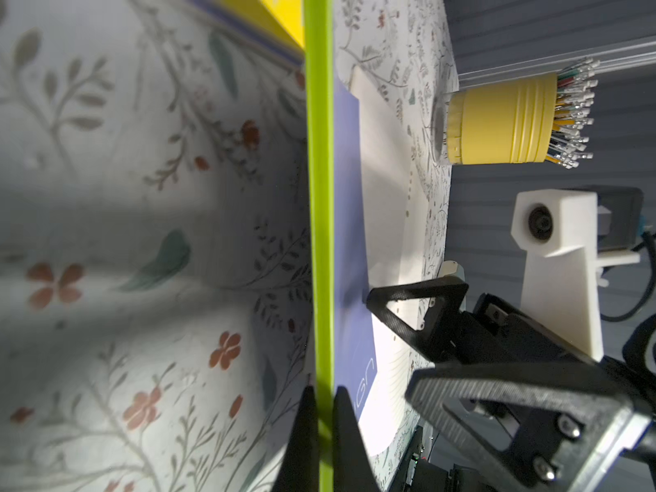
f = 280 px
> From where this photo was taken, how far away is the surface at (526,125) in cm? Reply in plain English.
Estimated at 38.4 centimeters.
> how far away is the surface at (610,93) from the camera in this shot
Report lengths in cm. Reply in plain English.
I'd say 59.3 centimeters.
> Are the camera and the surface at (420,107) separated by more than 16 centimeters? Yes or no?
Yes
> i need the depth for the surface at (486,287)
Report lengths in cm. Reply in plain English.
It's roughly 69.6 centimeters from the lens.
